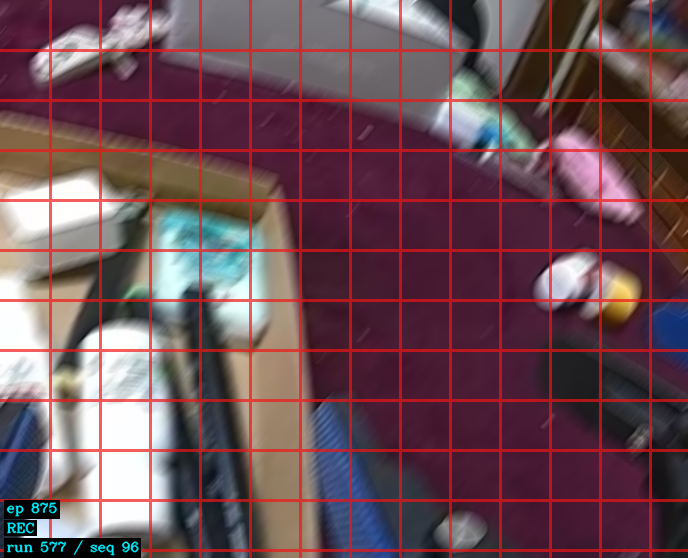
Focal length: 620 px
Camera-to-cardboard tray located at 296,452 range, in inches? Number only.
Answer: 9
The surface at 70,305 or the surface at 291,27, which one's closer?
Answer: surface at 70,305
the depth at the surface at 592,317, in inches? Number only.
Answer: 19
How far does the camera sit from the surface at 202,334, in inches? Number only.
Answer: 10
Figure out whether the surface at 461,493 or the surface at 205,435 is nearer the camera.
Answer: surface at 205,435
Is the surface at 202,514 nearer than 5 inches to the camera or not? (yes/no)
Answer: No
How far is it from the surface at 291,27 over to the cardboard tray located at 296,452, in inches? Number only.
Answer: 16
